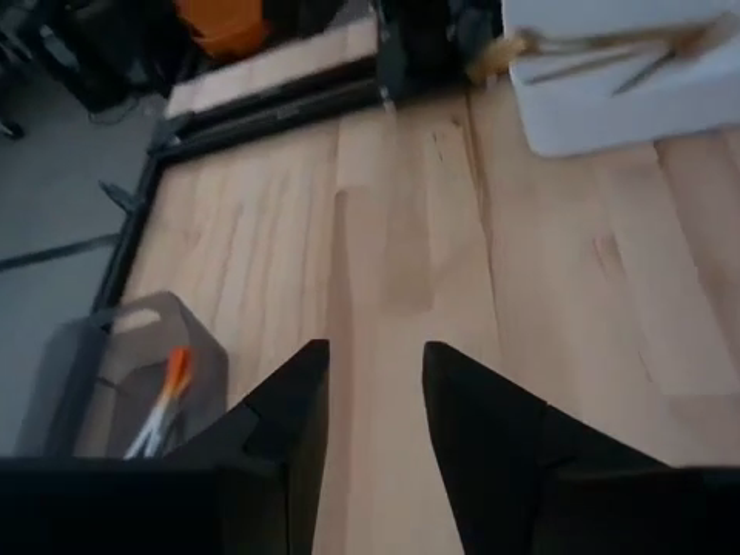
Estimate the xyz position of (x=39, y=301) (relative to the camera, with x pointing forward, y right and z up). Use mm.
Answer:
(2008, -1395, -100)

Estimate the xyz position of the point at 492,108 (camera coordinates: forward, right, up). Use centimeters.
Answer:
(49.9, 12.0, 16.6)

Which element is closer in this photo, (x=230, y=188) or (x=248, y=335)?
(x=248, y=335)

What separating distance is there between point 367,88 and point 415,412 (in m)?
0.370

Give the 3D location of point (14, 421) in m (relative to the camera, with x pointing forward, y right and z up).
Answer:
(1.674, -1.260, -0.511)

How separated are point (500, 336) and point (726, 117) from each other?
0.242 meters

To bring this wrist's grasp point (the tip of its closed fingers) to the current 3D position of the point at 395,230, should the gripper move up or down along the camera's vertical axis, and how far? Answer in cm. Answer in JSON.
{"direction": "up", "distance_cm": 6.3}

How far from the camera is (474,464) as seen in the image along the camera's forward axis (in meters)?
0.079

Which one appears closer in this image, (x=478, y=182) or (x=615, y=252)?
(x=615, y=252)

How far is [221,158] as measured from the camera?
61.0 cm

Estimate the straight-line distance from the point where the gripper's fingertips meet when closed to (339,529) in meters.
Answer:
0.267

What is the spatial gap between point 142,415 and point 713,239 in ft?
1.537

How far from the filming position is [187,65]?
103.15 inches

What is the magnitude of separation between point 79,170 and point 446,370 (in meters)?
2.906

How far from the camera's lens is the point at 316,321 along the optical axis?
16.91 inches

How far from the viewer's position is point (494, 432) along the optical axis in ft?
0.236

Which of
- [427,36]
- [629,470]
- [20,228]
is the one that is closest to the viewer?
[629,470]

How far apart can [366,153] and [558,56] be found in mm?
201

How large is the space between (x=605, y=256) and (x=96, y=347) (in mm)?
454

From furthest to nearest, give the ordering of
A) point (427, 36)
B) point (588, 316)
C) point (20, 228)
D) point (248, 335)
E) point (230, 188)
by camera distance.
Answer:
1. point (20, 228)
2. point (230, 188)
3. point (427, 36)
4. point (248, 335)
5. point (588, 316)

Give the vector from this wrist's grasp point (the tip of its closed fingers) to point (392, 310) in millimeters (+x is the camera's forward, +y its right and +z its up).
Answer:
(301, 14, -7)

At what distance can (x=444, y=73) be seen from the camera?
52.2 centimetres

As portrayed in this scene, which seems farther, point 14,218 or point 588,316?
point 14,218

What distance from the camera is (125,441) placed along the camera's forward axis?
418 millimetres

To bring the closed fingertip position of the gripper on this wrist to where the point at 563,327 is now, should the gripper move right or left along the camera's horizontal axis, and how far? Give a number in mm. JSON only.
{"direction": "right", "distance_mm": 132}

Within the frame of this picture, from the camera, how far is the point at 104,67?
2552mm

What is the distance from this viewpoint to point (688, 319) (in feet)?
1.096
